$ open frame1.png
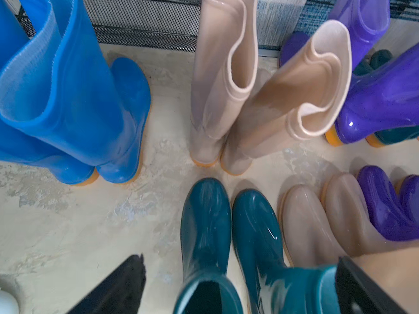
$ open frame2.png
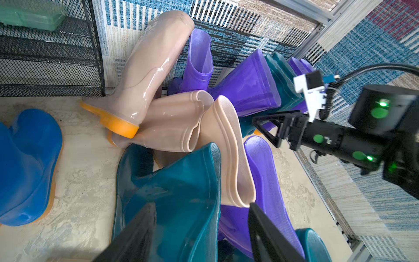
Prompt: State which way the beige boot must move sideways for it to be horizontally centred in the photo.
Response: Right.

